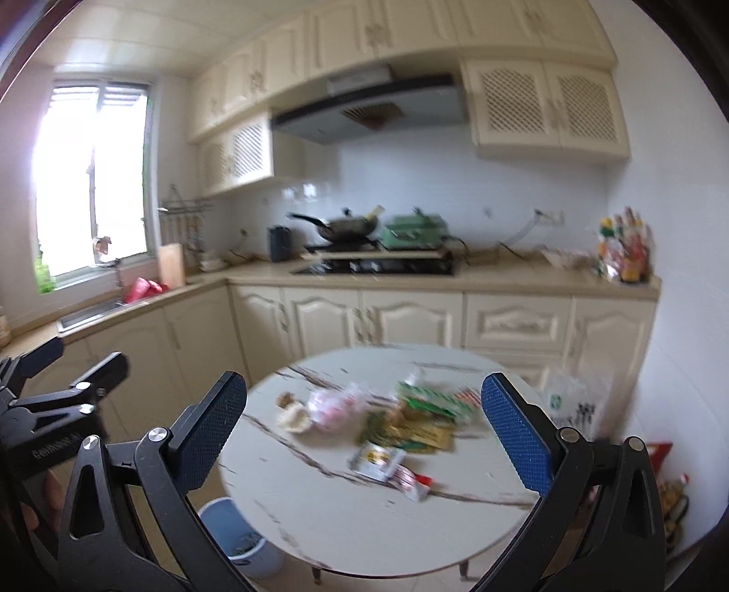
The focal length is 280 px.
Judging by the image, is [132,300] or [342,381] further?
[132,300]

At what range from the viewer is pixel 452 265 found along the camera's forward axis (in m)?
1.161

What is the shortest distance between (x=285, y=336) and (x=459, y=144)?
4.370 feet

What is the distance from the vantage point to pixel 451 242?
1.371 meters

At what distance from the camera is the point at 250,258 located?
6.518ft

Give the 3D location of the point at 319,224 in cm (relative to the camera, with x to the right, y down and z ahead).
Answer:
(-19.0, -30.8, 123.8)

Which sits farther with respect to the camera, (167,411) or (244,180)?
(244,180)

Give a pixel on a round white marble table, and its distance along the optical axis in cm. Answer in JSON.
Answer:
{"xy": [337, 523], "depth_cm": 24.2}

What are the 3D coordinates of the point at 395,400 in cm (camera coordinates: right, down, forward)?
(6.1, 19.1, 47.4)

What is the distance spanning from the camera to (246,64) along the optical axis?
1.198m

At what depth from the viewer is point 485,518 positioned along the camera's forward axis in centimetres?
21.9

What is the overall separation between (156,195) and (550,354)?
2.286 metres

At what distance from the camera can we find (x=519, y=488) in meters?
0.246

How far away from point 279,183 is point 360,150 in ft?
1.906

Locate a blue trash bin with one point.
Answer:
(241, 542)

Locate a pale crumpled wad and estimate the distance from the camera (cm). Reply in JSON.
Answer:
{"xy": [295, 417], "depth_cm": 40.1}

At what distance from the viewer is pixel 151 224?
1.459 m

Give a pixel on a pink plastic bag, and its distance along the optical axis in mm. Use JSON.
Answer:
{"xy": [330, 405], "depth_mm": 418}

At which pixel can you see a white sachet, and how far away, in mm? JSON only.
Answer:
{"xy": [381, 459], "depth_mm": 336}

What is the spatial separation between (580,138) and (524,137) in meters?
0.264

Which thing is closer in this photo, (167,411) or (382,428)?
(382,428)

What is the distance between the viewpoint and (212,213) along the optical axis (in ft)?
6.037
